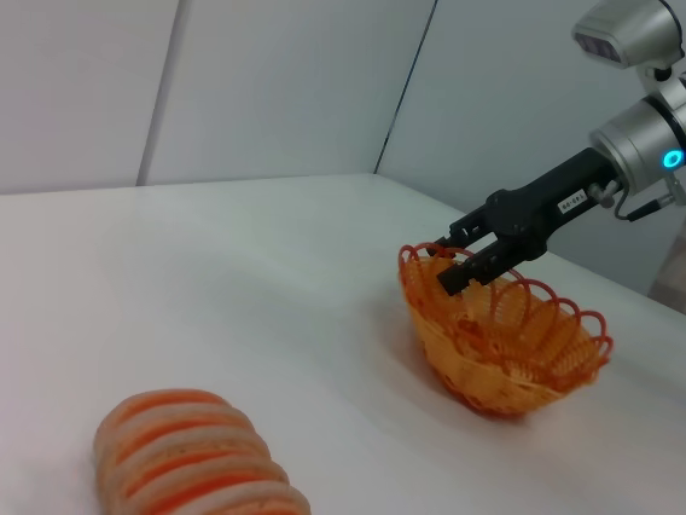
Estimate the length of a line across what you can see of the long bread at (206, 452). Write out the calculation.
Physical size ≈ 6.2 cm
Edge pixels: (93, 452), (269, 452)
Size in pixels = 269 - 93 = 176 px
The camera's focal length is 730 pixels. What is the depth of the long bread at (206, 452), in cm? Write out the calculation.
Distance = focal length · physical size / size in pixels = 730 · 6.2 / 176 = 25.7 cm
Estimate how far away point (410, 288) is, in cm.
46.0
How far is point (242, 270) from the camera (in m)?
0.504
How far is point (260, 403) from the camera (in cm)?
35.9
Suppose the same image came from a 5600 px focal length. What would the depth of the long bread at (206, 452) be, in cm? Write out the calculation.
Distance = focal length · physical size / size in pixels = 5600 · 6.2 / 176 = 197.3 cm
